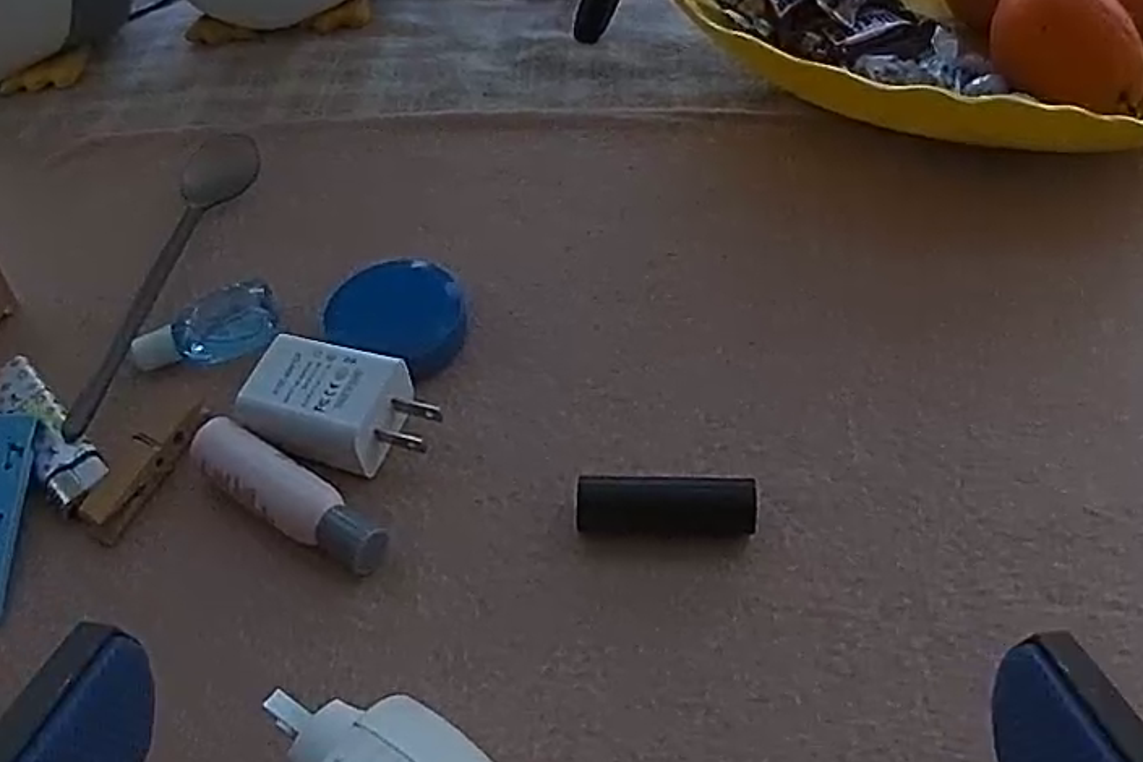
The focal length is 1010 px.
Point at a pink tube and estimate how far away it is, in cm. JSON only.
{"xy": [287, 493], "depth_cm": 28.6}
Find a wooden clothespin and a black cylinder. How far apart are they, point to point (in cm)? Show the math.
Wooden clothespin: at (143, 475), depth ≈ 30.3 cm
Black cylinder: at (665, 503), depth ≈ 28.1 cm
Difference across the image ≈ 16.5 cm
Depth difference = 30.3 - 28.1 = 2.2 cm
Straight-line distance = √(difference across the image² + depth difference²) = √(16.5² + 2.2²) = 16.6 cm
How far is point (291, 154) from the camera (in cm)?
42.5
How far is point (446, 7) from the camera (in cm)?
50.7
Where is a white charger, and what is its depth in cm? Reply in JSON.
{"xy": [331, 401], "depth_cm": 30.1}
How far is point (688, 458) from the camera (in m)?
0.306
